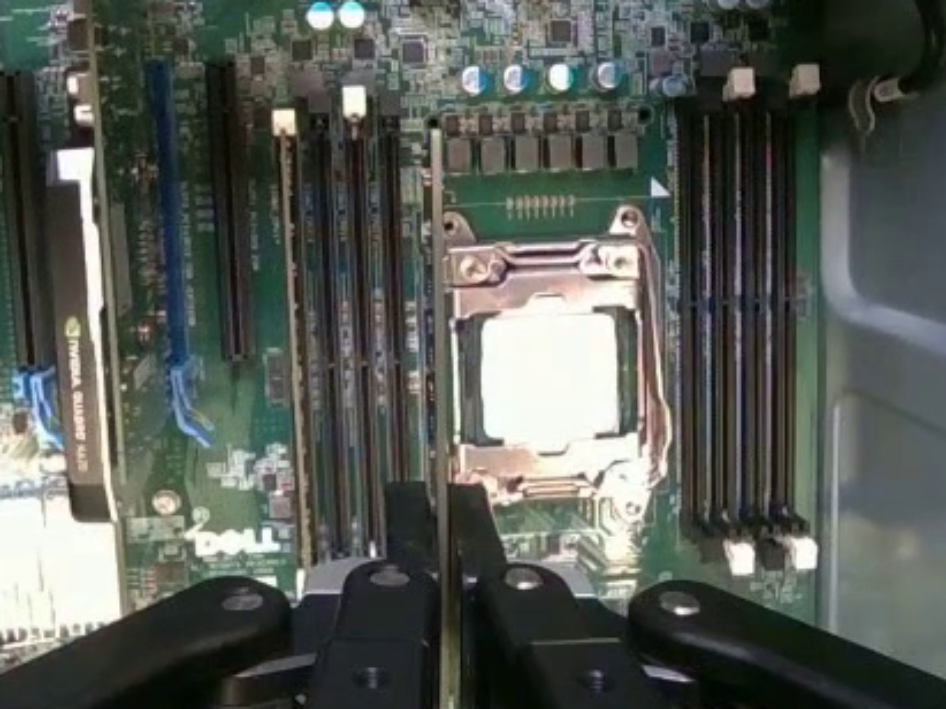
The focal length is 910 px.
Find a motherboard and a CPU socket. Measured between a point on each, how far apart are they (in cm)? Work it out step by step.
Motherboard: at (192, 233), depth ≈ 27.8 cm
CPU socket: at (555, 321), depth ≈ 28.0 cm
Gap in the image plane ≈ 11.5 cm
Depth gap = 28.0 - 27.8 = 0.2 cm
Distance = sqrt(gap in the image plane^2 + depth gap^2) = sqrt(11.5^2 + 0.2^2) = 11.5 cm
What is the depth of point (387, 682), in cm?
8.4
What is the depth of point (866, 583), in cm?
27.5
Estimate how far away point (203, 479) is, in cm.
28.5
